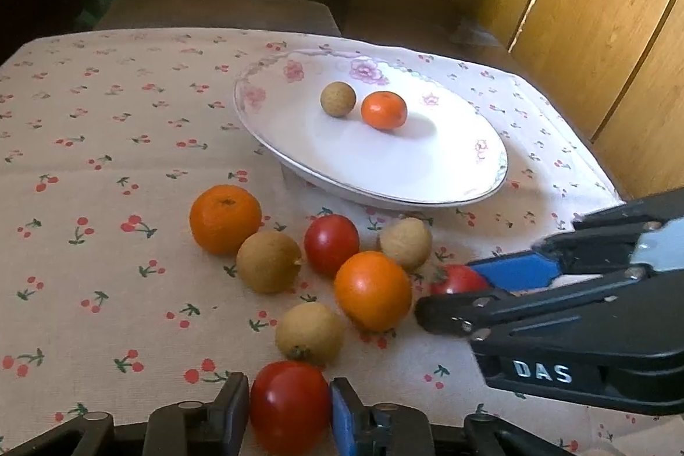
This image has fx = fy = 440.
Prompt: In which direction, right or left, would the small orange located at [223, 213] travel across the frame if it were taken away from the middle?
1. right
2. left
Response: 2

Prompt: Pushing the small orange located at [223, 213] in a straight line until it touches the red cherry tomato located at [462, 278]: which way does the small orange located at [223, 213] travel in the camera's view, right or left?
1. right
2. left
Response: 1

